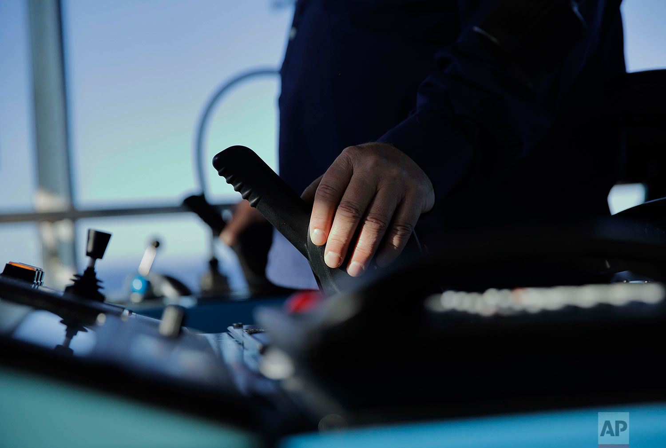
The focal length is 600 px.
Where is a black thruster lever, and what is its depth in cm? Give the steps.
Pixel: (278, 210)
Opposite edges: (227, 148), (344, 288)
Span in pixels = √((344 − 227)² + (288 − 148)²) = 182 px
Real span ≈ 19.4 cm
Distance = focal length × real span ÷ span in pixels = 600 × 19.4 ÷ 182 = 64.0 cm
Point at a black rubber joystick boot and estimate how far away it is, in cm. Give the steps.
Pixel: (89, 275)
Opposite edges: (83, 297), (99, 231)
Span in pixels = √((99 − 83)² + (297 − 231)²) = 68 px
Real span ≈ 8.8 cm
Distance = focal length × real span ÷ span in pixels = 600 × 8.8 ÷ 68 = 77.6 cm
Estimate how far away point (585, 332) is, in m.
0.44
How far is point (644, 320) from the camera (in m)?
0.45
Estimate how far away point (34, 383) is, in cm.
36.8
